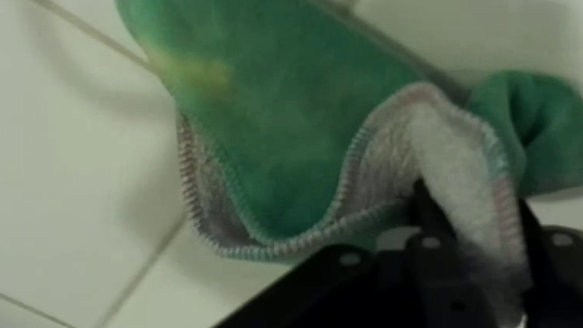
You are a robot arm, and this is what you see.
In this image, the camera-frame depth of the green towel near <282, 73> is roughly 15.2 cm.
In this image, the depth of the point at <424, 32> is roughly 15.7 cm.
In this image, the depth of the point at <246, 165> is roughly 16.4 cm.
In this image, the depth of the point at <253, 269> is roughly 20.8 cm.
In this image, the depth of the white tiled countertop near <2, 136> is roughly 18.9 cm.
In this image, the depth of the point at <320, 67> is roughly 15.1 cm.
